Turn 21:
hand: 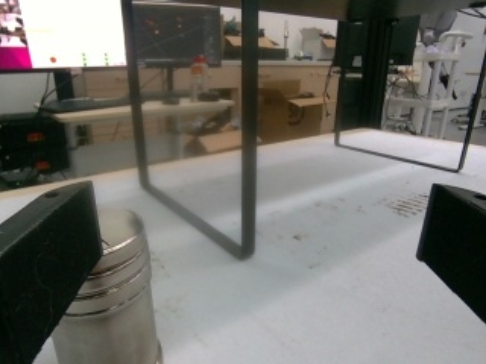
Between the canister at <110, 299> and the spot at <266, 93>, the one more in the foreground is the canister at <110, 299>.
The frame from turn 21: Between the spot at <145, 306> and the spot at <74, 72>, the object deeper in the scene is the spot at <74, 72>.
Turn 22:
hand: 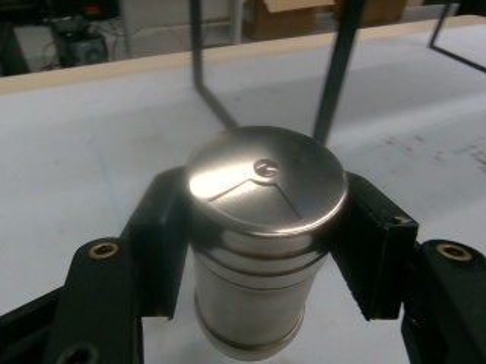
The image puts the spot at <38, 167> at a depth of 246 millimeters.
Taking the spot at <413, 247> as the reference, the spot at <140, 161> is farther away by 185 millimeters.
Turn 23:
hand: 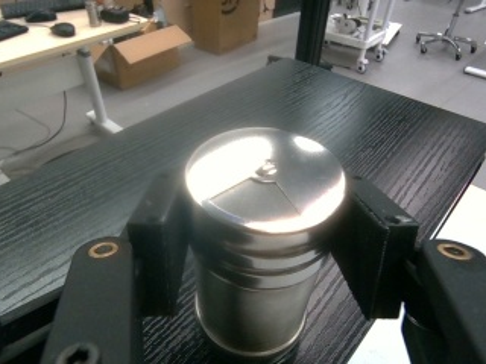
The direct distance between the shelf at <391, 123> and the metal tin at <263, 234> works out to 225 millimeters.
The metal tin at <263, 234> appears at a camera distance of 64 millimeters.
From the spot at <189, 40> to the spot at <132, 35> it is 358 millimeters.
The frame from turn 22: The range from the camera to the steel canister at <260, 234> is 67 millimeters.
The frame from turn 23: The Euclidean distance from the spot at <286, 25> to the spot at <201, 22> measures 1050 millimeters.
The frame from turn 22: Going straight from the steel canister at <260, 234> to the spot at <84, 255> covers 37 millimeters.
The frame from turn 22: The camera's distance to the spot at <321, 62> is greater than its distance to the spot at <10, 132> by 148 millimeters.
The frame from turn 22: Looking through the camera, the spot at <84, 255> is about 66 millimeters away.
